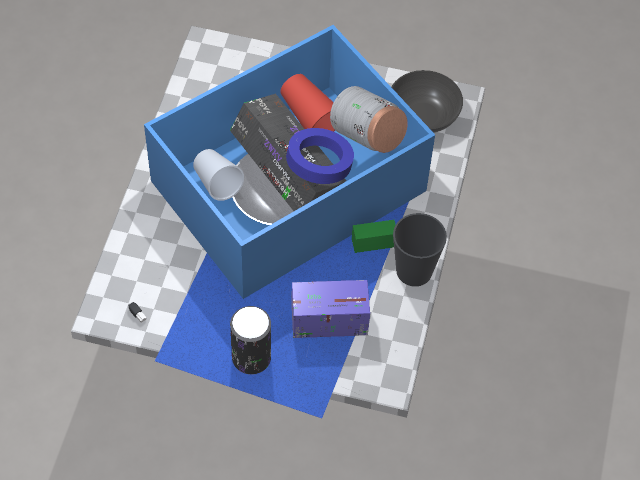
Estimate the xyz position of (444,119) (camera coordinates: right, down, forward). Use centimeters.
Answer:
(23.3, -22.5, 270.4)

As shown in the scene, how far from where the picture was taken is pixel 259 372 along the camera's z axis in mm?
2409

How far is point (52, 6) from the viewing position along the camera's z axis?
3.886 m

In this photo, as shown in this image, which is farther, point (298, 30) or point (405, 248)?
point (298, 30)

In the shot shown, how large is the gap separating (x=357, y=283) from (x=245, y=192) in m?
0.305

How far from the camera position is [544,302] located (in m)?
3.430

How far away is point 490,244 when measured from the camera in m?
3.514

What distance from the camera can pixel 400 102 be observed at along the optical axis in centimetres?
251.6

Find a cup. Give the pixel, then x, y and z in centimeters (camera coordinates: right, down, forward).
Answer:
[419, 243], at (17.3, 0.6, 251.6)

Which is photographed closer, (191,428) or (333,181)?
(333,181)

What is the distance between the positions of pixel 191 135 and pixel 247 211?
0.170 meters

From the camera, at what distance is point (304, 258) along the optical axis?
2.521 m

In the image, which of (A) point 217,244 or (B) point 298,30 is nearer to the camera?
(A) point 217,244

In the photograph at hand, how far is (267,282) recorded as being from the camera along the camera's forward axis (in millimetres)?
2501

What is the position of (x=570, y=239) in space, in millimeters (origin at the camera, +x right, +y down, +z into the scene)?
(612, -1, 3528)

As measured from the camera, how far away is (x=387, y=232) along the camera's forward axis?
2.519 meters

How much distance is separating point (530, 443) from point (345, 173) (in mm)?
1043

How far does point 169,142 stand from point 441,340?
1.065 metres
